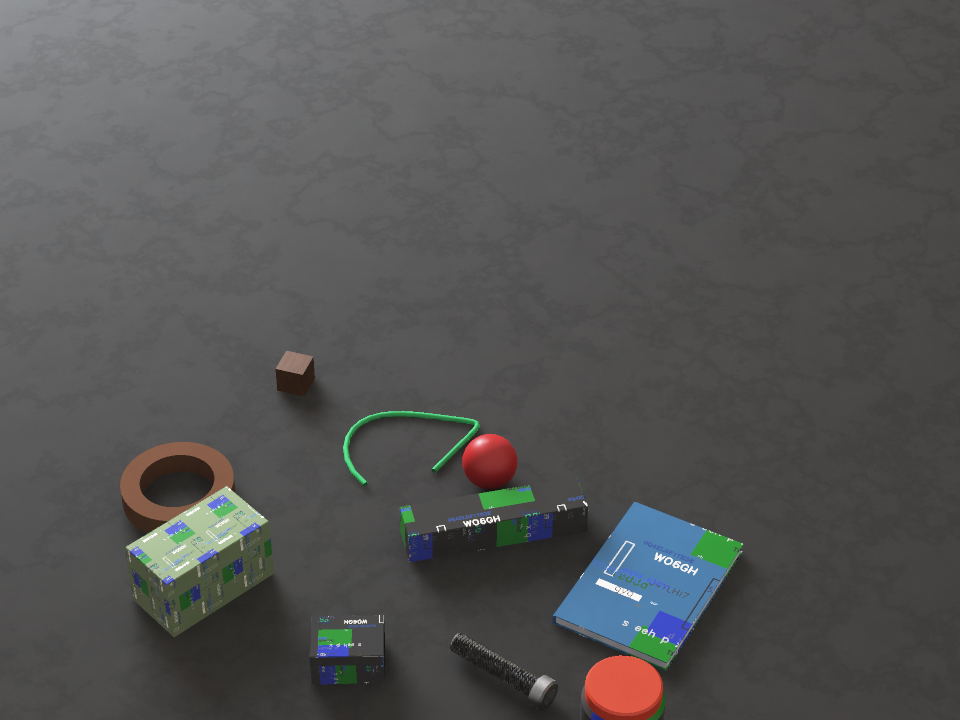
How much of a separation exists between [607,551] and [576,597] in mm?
70

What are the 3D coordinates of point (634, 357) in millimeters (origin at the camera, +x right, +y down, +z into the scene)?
(171, -3, 2276)

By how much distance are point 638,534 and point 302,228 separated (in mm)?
637

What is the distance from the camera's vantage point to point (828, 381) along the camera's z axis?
2246 mm

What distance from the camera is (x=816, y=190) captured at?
98.85 inches

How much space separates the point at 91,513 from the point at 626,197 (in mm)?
788

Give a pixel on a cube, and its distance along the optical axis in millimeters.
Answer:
(295, 373), 2207 millimeters

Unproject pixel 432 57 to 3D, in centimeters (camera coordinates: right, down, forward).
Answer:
(-6.3, -40.3, 273.3)

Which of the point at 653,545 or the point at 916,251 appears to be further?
the point at 916,251

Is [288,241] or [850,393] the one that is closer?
[850,393]

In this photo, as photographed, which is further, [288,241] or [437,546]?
[288,241]

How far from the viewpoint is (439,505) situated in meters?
2.049

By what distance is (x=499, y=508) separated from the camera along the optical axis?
6.712 feet

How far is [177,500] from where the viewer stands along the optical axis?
6.908 feet

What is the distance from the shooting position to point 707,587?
2000mm

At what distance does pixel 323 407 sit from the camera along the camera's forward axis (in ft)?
7.259

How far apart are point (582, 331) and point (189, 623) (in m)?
0.592

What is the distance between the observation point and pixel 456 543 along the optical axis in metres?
2.038
